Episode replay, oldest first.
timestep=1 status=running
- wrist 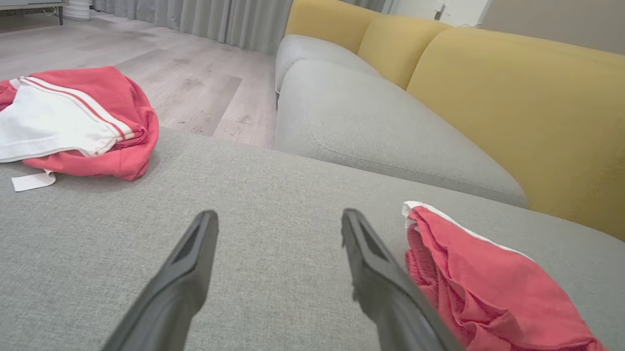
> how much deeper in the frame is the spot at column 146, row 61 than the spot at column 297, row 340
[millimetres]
1824
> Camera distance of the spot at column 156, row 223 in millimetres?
258
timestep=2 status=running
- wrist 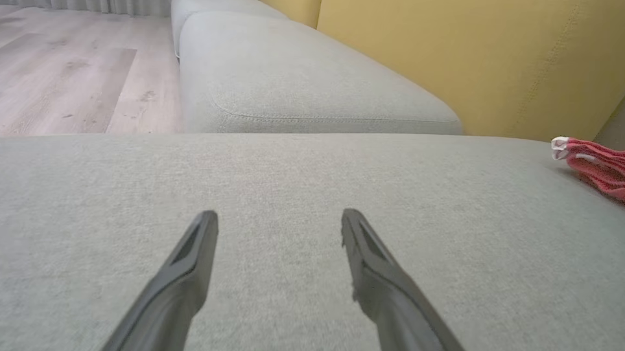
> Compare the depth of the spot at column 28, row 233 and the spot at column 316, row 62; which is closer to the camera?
spot at column 28, row 233
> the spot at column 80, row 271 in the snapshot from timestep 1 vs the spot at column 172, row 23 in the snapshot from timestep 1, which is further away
spot at column 172, row 23 in the snapshot from timestep 1
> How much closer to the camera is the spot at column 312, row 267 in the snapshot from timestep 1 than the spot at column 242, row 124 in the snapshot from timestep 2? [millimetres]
250
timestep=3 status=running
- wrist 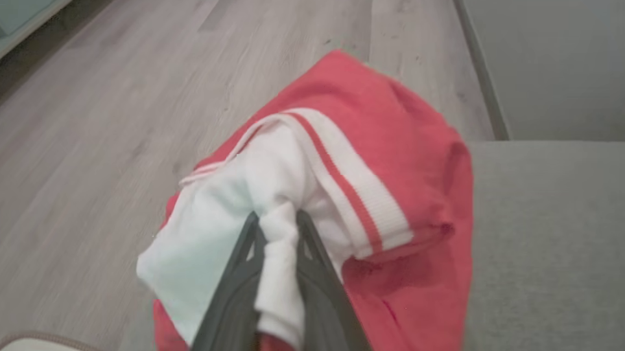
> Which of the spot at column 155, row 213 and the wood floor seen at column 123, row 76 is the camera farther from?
wood floor seen at column 123, row 76
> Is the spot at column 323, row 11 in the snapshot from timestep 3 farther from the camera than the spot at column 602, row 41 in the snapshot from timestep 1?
yes
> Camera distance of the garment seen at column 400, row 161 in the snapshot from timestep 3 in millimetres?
116
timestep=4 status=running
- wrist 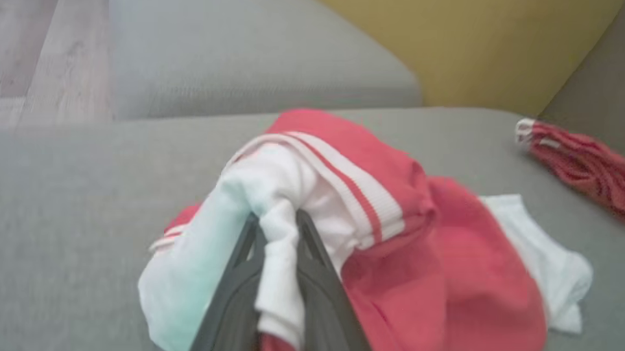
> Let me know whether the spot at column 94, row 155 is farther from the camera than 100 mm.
yes
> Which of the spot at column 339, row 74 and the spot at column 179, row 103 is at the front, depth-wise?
spot at column 179, row 103
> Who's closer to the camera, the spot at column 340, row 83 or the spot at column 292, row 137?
spot at column 292, row 137
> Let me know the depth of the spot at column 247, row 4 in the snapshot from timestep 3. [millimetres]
1462
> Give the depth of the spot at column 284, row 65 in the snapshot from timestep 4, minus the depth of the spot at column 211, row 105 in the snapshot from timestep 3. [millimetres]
-485
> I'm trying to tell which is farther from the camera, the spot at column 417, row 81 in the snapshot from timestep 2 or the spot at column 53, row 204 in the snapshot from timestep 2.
spot at column 417, row 81 in the snapshot from timestep 2
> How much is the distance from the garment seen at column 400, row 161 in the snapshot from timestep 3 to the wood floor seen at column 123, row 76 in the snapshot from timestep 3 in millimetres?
1398
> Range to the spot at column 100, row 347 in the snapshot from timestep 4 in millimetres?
129
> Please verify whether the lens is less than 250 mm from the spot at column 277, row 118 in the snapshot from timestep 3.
yes
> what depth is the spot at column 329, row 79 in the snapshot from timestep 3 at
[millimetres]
145
